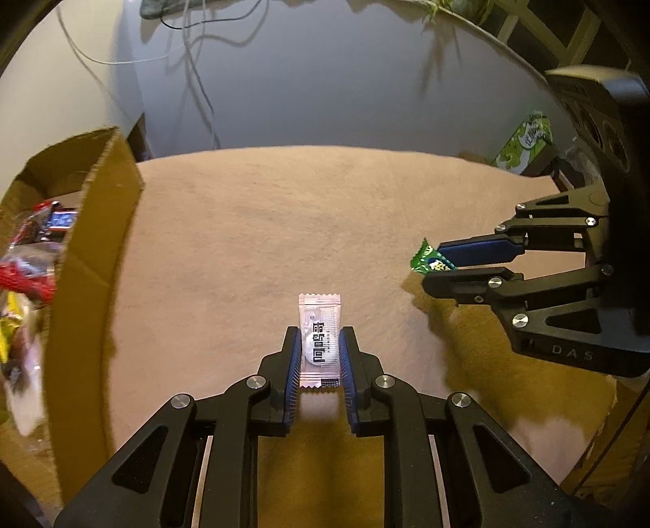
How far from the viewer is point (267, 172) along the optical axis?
191 mm

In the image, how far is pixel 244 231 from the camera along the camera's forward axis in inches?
6.56

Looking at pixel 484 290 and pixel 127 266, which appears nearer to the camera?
pixel 484 290

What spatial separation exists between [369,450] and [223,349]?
0.353 feet

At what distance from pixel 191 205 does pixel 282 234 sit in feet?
0.252

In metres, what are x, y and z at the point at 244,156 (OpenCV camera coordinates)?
(-0.067, -0.098, 0.196)

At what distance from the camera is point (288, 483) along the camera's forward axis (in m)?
0.106

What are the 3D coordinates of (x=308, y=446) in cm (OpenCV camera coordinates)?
(-0.7, 10.2, 11.8)

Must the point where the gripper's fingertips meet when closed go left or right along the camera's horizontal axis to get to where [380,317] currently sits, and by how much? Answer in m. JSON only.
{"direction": "right", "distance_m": 0.039}

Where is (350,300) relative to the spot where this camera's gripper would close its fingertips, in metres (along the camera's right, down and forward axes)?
(0.019, -0.015, 0.028)

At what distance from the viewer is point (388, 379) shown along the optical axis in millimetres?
80

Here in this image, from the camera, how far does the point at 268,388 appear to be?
76 mm

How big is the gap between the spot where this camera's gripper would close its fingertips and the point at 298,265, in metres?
0.051

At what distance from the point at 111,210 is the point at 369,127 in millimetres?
660

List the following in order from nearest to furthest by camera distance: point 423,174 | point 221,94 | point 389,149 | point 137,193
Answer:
point 137,193
point 423,174
point 221,94
point 389,149

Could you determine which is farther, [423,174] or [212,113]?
[212,113]

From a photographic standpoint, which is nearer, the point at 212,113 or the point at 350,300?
the point at 350,300

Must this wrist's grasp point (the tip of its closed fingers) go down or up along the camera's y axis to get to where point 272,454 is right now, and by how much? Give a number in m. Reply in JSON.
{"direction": "down", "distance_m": 0.071}

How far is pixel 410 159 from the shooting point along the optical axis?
22.9cm

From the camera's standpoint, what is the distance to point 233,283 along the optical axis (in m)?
0.151

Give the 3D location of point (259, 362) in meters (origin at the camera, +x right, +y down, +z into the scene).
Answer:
(-0.036, 0.054, 0.135)

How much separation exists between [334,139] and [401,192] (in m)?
0.525

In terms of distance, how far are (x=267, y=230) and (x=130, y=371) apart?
0.447 feet

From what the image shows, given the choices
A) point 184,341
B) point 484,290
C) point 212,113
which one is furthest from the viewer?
point 212,113

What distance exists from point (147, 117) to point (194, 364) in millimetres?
659

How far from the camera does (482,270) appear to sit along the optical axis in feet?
0.360

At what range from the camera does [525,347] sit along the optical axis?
0.067 metres
